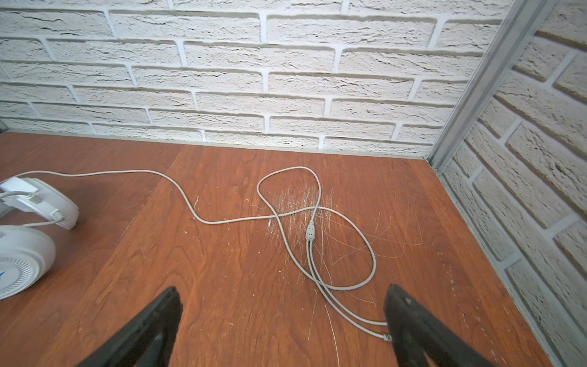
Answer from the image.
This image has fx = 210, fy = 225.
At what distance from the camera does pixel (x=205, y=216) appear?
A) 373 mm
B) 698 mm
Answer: A
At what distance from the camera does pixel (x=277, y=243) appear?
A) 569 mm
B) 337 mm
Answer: B
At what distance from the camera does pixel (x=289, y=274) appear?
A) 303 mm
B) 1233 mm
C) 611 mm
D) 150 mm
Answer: A
